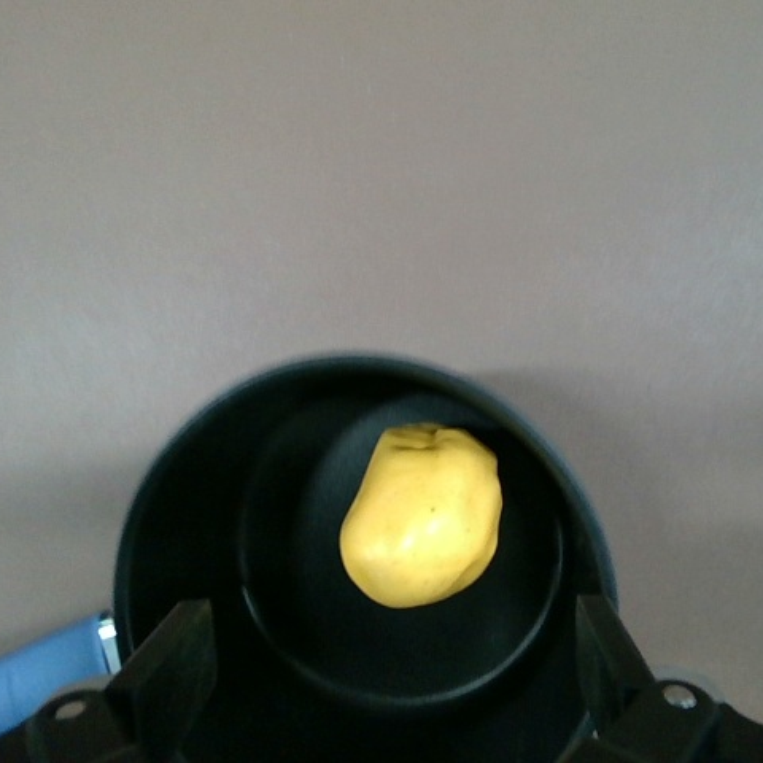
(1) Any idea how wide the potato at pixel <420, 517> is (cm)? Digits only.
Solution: 5.5
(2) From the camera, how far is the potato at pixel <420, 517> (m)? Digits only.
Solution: 0.210
